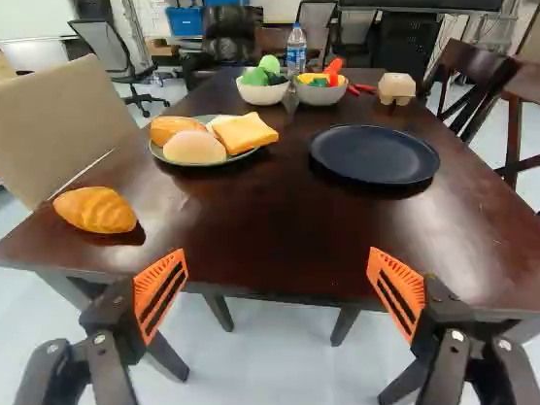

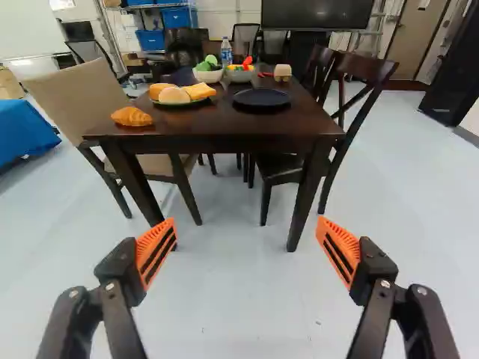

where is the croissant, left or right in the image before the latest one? left
